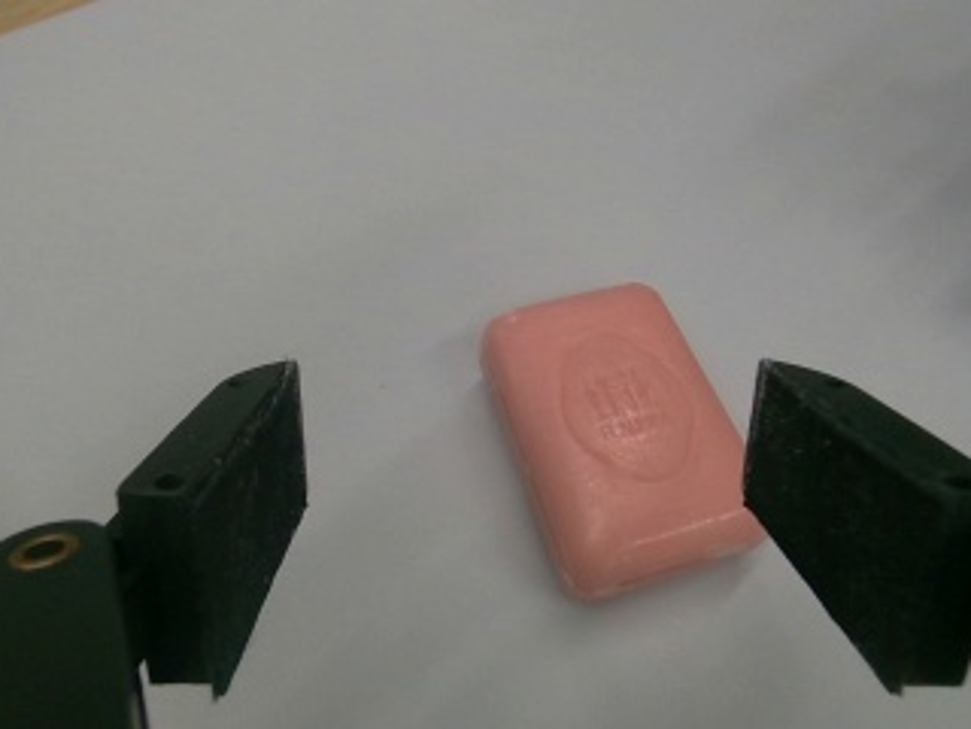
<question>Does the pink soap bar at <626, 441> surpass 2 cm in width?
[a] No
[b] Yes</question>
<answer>[b]</answer>
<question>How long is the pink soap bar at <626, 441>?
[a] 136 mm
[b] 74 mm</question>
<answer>[b]</answer>
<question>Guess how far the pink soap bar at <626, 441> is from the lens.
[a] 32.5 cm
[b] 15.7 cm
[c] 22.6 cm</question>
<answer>[b]</answer>
